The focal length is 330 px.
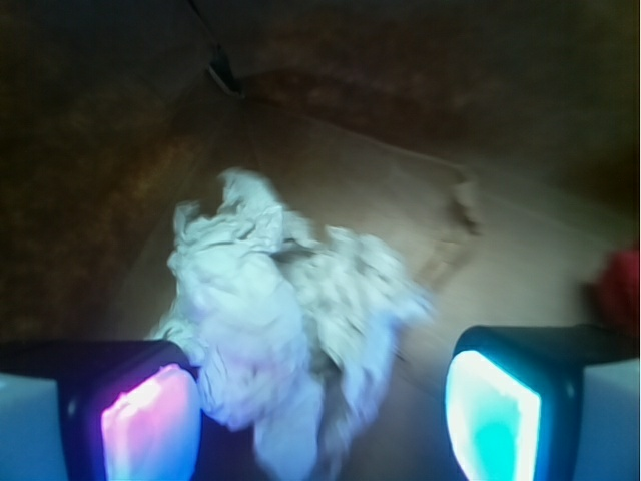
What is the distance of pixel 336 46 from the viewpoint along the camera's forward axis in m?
0.098

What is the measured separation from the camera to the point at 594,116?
0.086 metres

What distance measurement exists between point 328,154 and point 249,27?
0.044 metres

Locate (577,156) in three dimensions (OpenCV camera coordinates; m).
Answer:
(0.084, -0.027, 0.094)

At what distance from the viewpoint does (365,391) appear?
6.3 cm

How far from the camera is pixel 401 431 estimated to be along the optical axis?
0.087 metres

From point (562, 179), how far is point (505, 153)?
0.064 ft

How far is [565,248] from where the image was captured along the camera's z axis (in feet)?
0.314

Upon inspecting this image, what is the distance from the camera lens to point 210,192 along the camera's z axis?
10.9 centimetres

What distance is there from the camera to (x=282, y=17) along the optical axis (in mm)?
90

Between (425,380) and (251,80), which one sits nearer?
(425,380)

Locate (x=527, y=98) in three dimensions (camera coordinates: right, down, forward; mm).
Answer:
(65, -43, 91)

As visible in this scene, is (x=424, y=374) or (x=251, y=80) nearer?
(x=424, y=374)

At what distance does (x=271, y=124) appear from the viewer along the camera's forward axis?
0.114 meters

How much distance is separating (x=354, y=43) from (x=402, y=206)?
0.167 ft

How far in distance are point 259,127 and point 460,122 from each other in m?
0.066

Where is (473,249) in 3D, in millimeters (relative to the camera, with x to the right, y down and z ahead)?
(51, 1, 99)

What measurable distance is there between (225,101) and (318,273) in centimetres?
7.9

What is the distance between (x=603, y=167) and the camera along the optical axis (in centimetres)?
9.3

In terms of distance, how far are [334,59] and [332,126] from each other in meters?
0.021
